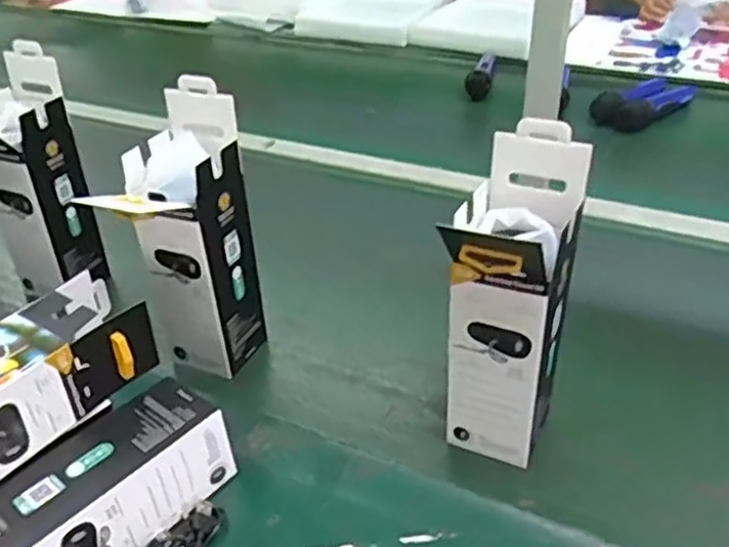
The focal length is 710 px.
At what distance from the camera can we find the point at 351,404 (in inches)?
26.63

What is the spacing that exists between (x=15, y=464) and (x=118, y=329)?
0.122m

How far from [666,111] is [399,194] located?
48.8 cm

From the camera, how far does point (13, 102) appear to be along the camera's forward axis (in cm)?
76.8

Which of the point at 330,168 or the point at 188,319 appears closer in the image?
the point at 188,319

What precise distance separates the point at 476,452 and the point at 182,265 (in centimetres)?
31.7

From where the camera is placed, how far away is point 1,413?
49.9cm

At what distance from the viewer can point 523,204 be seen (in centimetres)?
56.8

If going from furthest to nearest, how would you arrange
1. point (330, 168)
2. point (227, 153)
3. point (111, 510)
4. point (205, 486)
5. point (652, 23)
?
point (652, 23) → point (330, 168) → point (227, 153) → point (205, 486) → point (111, 510)

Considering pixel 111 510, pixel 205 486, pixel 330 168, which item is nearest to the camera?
pixel 111 510

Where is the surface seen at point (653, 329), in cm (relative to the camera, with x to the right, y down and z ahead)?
(30.1, 5.8, 74.1)

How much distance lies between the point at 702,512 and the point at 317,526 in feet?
1.091

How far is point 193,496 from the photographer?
56.8cm

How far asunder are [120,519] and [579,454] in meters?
0.399

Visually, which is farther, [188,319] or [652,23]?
[652,23]

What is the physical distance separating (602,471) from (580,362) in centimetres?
14.8

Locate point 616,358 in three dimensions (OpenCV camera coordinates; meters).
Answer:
(0.267, 0.089, 0.750)

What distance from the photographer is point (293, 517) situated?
1.868 feet

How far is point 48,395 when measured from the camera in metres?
0.525

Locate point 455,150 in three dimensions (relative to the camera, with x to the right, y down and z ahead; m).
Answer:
(0.151, -0.206, 1.179)

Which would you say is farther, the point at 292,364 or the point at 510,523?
the point at 292,364

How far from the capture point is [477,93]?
1293 millimetres

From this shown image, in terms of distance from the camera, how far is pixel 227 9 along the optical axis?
191.5 cm
